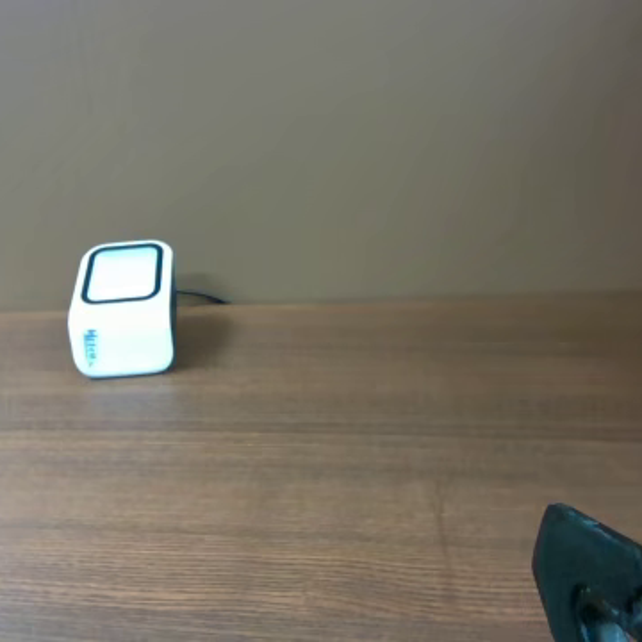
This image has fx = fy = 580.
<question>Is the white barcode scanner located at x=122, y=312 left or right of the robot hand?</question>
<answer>Left.</answer>
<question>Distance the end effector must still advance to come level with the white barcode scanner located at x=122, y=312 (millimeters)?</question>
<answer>~386 millimeters.</answer>
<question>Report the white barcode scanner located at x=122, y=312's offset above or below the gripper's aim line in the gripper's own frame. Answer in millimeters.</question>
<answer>Down 132 millimeters.</answer>
